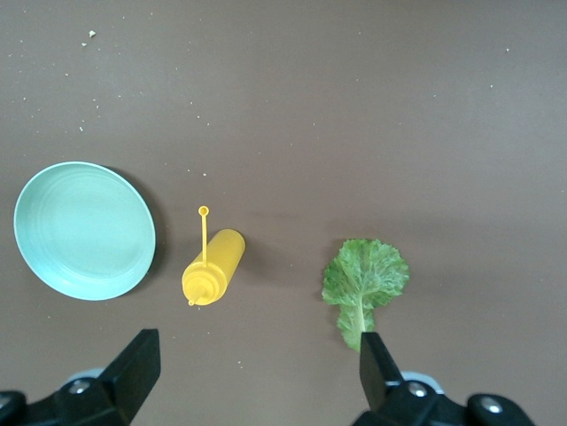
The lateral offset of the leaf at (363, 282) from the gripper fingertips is 12.2 centimeters right.
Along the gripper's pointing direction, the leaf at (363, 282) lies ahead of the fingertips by 30.7 centimeters.
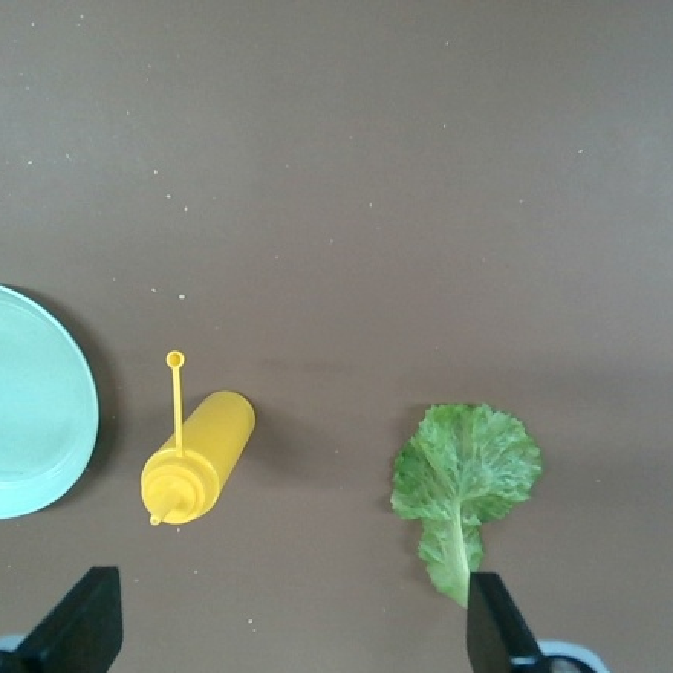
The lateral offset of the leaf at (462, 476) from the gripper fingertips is 11.2 centimeters right.
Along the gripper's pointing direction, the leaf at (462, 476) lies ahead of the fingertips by 30.3 centimeters.
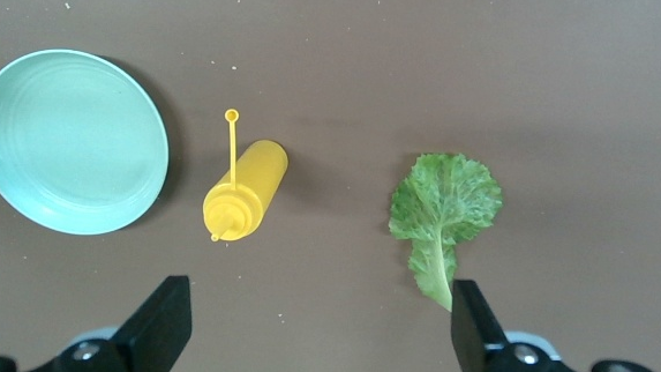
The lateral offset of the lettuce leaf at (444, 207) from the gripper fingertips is 10.9 centimeters right.
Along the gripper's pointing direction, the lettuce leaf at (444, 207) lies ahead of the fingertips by 30.6 centimeters.
